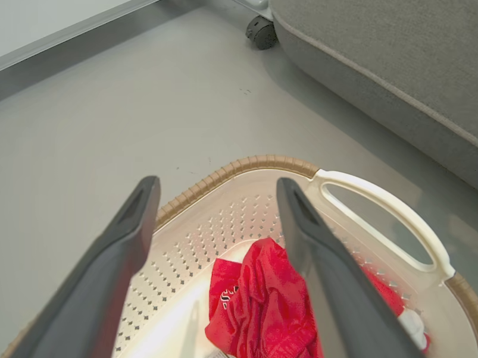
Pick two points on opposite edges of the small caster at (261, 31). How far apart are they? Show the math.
Actual size ≈ 6.2 cm
Edges: (251, 20), (274, 45)
Size in pixels = sqrt((274 - 251)^2 + (45 - 20)^2) = 34 px
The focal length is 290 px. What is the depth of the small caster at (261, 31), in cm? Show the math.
Distance from the camera = focal length * actual size / size in pixels = 290 * 6.2 / 34 = 52.9 cm
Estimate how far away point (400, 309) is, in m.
0.221
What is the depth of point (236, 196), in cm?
26.6
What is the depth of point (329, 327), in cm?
6.6
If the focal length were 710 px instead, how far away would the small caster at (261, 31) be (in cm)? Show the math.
Distance from the camera = focal length * actual size / size in pixels = 710 * 6.2 / 34 = 129.5 cm
